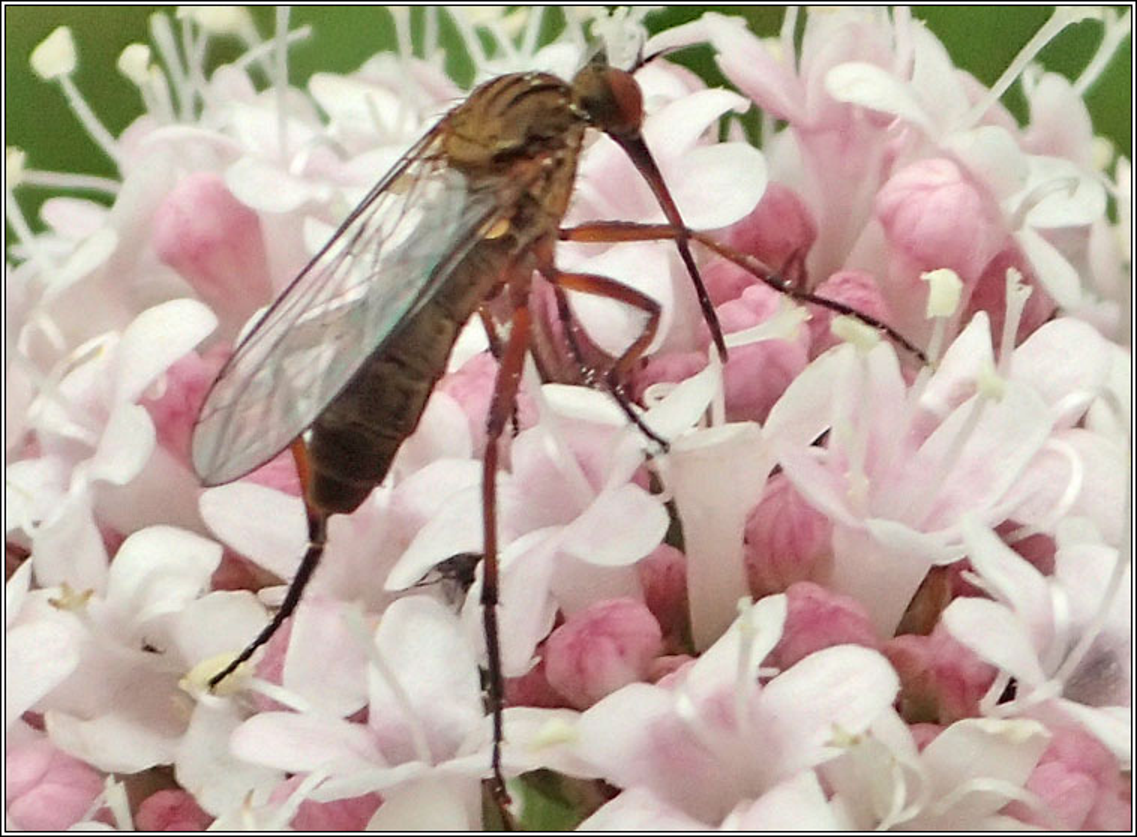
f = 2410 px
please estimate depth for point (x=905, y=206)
Estimated at 48 millimetres.

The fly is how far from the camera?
Close to 42 millimetres.

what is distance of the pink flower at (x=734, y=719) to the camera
Maybe 40 millimetres.

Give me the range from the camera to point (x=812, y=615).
That's 42 millimetres.

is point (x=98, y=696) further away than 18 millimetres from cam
yes

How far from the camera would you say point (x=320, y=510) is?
Roughly 43 millimetres from the viewpoint.

